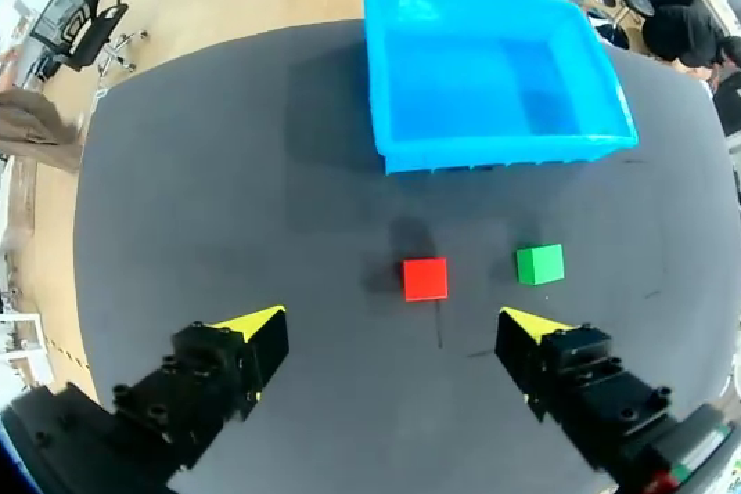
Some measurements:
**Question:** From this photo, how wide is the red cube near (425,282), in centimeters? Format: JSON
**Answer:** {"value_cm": 3.1}

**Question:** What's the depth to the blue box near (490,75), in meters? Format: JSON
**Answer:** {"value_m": 0.260}

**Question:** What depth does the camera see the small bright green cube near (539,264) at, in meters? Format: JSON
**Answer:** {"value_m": 0.204}

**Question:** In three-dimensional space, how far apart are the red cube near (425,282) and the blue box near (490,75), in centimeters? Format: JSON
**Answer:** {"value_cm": 20.9}

